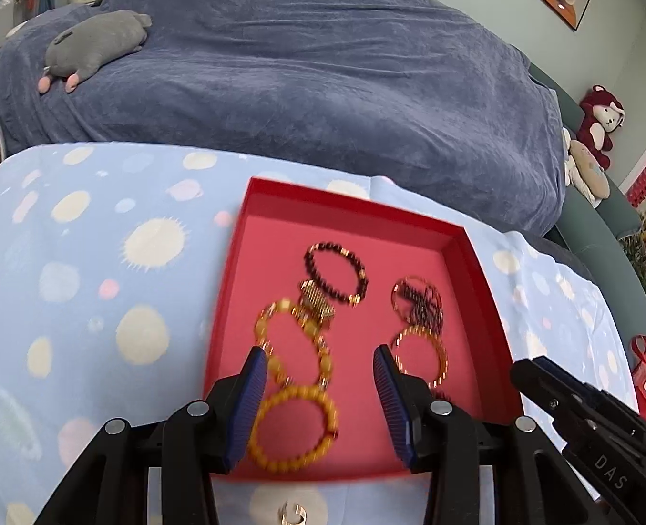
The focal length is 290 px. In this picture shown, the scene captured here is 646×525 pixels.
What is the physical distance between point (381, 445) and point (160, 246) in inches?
10.03

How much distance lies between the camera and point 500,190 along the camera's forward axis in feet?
2.881

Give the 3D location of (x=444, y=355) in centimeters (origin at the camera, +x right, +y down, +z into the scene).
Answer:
(11.2, 8.5, 24.4)

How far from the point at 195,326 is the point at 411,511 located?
0.222m

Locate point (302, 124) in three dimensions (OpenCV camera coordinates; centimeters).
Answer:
(-5.4, -36.1, 70.7)

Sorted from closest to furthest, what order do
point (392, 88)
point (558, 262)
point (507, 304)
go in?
point (507, 304)
point (558, 262)
point (392, 88)

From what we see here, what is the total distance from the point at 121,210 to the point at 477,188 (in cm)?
97.2

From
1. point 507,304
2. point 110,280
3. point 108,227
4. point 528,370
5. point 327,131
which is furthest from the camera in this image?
point 327,131

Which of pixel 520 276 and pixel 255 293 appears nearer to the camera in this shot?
pixel 255 293

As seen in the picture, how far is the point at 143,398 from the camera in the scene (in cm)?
16.0

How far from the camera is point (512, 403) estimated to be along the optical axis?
0.191 metres

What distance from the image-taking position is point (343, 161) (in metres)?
0.780

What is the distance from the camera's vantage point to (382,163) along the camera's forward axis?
79.4 cm

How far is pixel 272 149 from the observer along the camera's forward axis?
73.2 cm

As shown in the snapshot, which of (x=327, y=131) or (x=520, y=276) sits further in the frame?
(x=327, y=131)

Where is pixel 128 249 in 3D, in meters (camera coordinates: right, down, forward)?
(-0.182, -0.014, 0.230)

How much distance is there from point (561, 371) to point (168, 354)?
0.274 metres

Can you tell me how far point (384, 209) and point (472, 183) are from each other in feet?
2.405

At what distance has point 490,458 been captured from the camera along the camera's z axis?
0.061 meters

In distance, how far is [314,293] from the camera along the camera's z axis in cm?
25.2

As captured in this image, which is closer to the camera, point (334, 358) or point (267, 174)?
point (334, 358)

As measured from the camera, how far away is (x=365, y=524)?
0.469ft

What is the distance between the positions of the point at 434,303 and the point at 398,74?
0.977 metres
